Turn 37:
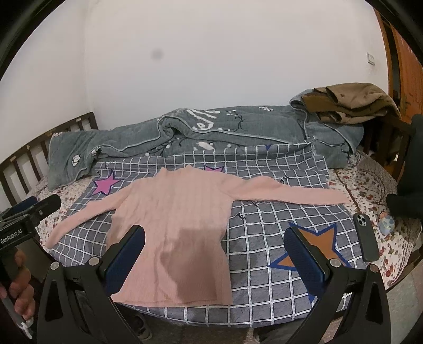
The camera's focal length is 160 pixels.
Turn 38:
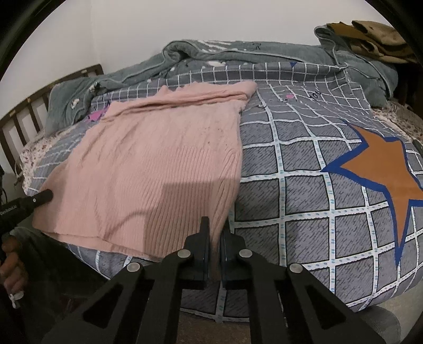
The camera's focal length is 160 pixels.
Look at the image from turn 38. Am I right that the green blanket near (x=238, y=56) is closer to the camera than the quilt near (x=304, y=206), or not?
no

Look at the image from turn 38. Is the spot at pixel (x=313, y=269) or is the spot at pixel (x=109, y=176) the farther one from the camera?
the spot at pixel (x=109, y=176)

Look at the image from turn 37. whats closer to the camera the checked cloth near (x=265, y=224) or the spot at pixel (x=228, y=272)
the spot at pixel (x=228, y=272)

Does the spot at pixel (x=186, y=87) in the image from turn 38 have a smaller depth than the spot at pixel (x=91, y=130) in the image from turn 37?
yes

